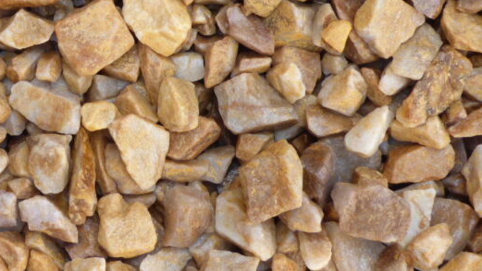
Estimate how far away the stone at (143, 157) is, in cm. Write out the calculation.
Opposite edges: (141, 117), (141, 190)
True size ~ 3.3 cm
Size in pixels = 190 - 117 = 73 px
Focal length ~ 1570 px
Distance = focal length * true size / size in pixels = 1570 * 3.3 / 73 = 71.0 cm
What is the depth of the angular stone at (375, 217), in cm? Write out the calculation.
Opposite edges: (335, 211), (410, 211)
True size ~ 3.2 cm
Size in pixels = 410 - 335 = 75 px
Distance = focal length * true size / size in pixels = 1570 * 3.2 / 75 = 67.0 cm
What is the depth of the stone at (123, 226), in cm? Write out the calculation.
Opposite edges: (118, 193), (118, 258)
True size ~ 2.8 cm
Size in pixels = 258 - 193 = 65 px
Distance = focal length * true size / size in pixels = 1570 * 2.8 / 65 = 67.6 cm
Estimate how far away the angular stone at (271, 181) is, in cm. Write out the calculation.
Opposite edges: (272, 142), (271, 218)
True size ~ 3.5 cm
Size in pixels = sqrt((272 - 271)**2 + (218 - 142)**2) = 76 px
Distance = focal length * true size / size in pixels = 1570 * 3.5 / 76 = 72.3 cm
